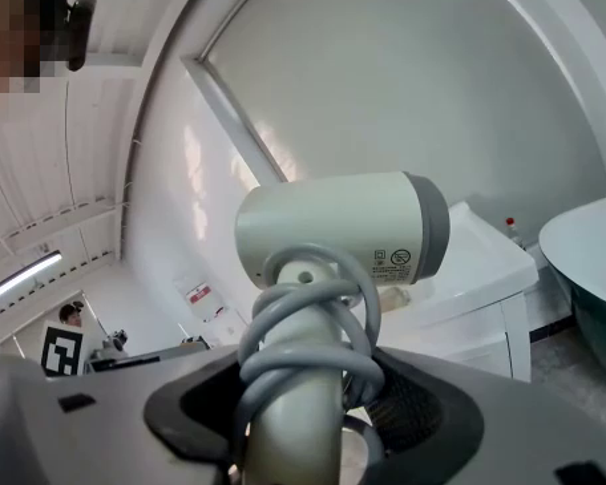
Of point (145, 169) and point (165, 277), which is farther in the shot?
point (165, 277)

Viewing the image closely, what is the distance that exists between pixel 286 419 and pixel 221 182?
1.317 meters

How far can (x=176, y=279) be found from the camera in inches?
59.91

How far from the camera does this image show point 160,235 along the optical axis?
6.437 ft

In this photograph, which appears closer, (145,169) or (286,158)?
(286,158)

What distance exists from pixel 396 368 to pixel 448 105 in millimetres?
1009

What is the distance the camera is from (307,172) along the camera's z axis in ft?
3.473

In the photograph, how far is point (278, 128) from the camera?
1048mm

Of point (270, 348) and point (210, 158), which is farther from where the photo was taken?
point (210, 158)

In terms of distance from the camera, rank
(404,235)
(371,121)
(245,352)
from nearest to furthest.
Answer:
(245,352) → (404,235) → (371,121)

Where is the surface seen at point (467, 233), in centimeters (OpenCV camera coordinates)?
(52.2, -3.5, 52.9)

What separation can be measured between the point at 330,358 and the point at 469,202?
0.981 m

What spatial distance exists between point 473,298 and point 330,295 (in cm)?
39.2

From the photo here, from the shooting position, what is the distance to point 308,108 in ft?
3.047

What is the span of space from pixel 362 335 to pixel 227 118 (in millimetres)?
1383

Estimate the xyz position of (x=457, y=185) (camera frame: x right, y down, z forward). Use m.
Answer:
(0.663, -0.255, 0.718)

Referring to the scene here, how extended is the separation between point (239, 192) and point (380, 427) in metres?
1.208

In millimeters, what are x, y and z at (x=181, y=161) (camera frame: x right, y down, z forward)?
(-912, -612, 1338)

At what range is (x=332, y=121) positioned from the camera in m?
0.897

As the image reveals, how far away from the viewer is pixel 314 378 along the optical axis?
2.96 inches

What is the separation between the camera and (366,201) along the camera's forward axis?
0.109 m

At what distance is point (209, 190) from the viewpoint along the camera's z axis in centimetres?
128.1

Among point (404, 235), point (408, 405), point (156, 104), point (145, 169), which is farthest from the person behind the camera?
point (145, 169)
